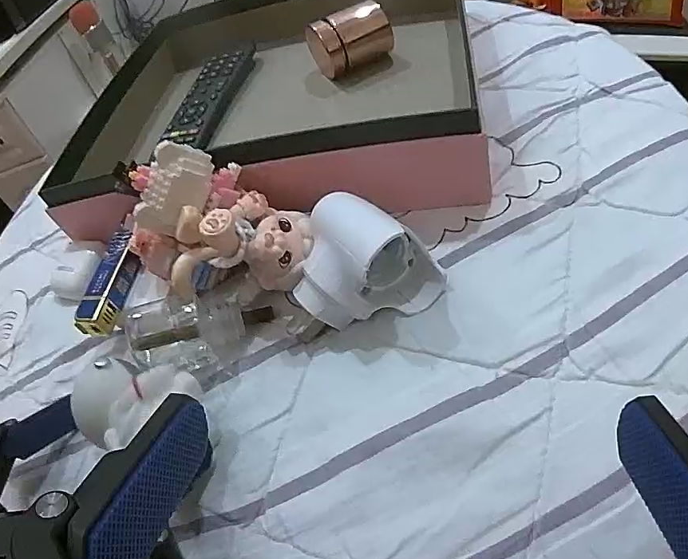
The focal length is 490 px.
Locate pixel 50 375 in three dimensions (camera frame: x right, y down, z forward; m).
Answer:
(-0.183, 0.060, 0.263)

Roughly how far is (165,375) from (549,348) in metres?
0.168

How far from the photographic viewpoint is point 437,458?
0.592 feet

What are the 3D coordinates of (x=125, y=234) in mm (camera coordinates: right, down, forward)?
(-128, -25, 267)

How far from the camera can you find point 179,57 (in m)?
0.434

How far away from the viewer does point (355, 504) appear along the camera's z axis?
0.587 feet

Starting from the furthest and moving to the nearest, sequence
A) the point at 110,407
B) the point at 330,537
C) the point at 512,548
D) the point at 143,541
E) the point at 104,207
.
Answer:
the point at 104,207 > the point at 110,407 > the point at 330,537 > the point at 512,548 > the point at 143,541

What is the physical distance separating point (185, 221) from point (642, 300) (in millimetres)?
207

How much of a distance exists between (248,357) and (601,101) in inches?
10.15

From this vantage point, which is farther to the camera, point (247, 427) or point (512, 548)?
point (247, 427)

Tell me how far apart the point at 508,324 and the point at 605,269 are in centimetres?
5.5

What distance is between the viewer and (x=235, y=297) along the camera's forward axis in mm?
237

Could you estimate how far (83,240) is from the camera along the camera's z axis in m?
0.311

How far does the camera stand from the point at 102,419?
7.77 inches

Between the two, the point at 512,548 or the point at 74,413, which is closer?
the point at 512,548

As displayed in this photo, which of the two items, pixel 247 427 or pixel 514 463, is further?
pixel 247 427

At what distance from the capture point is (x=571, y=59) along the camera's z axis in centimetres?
29.6

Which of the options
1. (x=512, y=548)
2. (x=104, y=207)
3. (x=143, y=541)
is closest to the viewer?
(x=143, y=541)

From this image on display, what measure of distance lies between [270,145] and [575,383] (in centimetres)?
17.9

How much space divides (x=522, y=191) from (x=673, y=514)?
0.200 meters

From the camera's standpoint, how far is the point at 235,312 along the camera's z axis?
236 mm

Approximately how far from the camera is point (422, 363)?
8.13 inches

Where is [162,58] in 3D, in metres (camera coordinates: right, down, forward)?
(-0.180, -0.207, 0.416)
